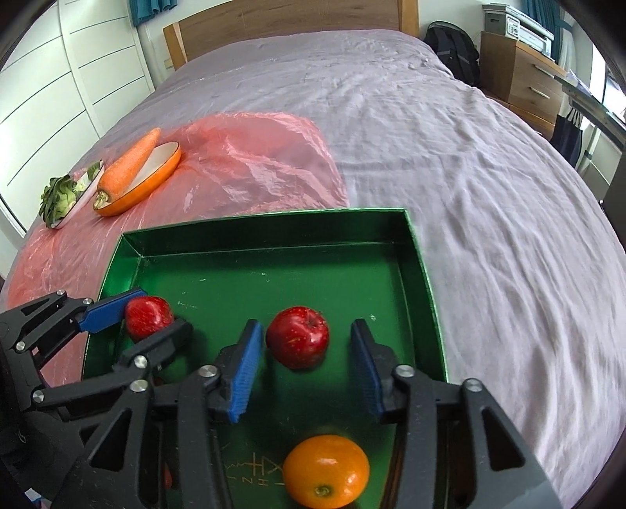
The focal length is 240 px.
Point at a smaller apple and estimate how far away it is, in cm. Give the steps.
Pixel: (296, 336)
Edges: (286, 367), (308, 307)
Apparent span = sqrt((308 - 286)^2 + (367 - 307)^2) = 64 px
True span ≈ 3.3 cm
Distance = focal length * true span / apparent span = 240 * 3.3 / 64 = 12.4 cm
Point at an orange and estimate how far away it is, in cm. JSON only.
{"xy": [327, 469], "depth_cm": 6.7}
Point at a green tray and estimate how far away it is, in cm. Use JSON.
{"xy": [348, 266], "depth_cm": 16.0}
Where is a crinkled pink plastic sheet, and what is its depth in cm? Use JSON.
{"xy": [242, 163], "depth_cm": 22.6}
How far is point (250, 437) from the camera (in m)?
0.105
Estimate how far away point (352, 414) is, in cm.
10.9
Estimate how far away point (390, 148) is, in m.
0.244
